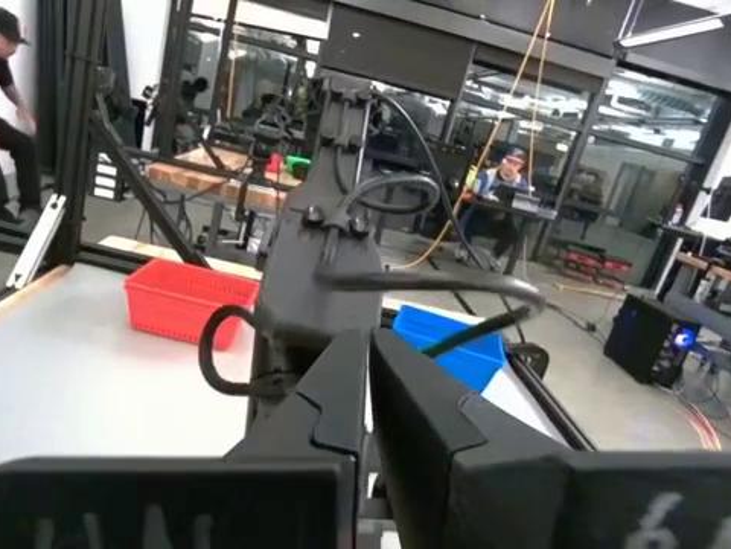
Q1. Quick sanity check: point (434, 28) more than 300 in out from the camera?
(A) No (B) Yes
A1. (A)

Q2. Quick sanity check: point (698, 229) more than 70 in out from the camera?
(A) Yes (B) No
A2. (A)

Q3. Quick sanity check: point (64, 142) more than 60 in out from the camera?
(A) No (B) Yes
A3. (A)

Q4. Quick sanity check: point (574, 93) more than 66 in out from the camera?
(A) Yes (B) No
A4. (A)

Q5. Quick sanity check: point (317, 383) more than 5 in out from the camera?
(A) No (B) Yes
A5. (A)

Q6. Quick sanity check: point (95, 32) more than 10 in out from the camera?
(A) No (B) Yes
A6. (B)

